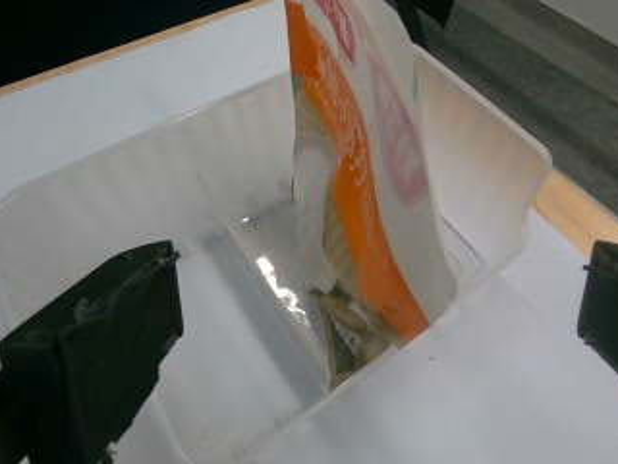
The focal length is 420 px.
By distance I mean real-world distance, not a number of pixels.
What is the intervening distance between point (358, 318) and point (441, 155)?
4.72 inches

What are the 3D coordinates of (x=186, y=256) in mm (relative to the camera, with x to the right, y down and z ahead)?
(-76, 15, 272)

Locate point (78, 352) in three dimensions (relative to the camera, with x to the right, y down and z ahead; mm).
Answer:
(-32, 17, 62)

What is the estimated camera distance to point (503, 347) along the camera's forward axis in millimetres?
236

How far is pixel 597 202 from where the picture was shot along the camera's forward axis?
104.5cm

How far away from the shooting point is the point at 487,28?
55.62 inches

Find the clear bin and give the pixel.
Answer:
[503, 145]

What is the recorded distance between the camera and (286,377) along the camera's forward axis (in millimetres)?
233

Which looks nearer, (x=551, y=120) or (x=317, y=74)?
(x=317, y=74)

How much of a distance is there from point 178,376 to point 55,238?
9.4cm

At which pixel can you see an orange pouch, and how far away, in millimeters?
[373, 165], 132 millimeters

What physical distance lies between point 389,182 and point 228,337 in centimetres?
16.3

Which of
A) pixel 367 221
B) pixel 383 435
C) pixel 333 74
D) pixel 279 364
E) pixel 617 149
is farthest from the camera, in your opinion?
pixel 617 149

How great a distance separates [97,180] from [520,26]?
64.05 inches

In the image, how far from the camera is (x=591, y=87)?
1252mm

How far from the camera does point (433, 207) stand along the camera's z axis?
102mm

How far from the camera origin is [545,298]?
25.0cm

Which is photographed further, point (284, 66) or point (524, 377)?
point (284, 66)

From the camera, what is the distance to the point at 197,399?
0.229 m
